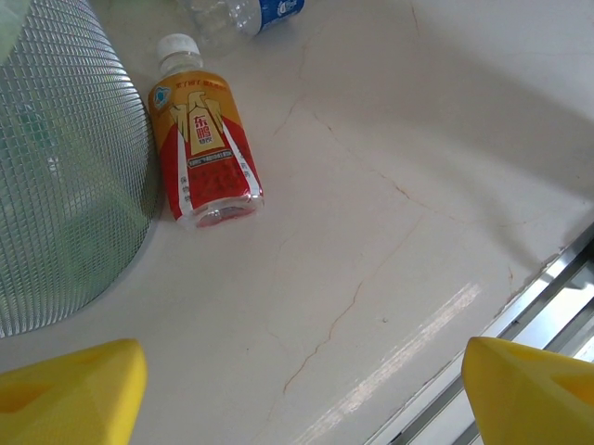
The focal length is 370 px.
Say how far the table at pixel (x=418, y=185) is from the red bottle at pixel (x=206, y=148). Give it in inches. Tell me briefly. Roughly 6.5 inches in a straight line.
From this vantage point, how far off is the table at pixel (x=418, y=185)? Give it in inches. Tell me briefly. Estimated at 11.4 inches.
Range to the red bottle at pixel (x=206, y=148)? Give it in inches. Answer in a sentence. That's 8.7 inches.
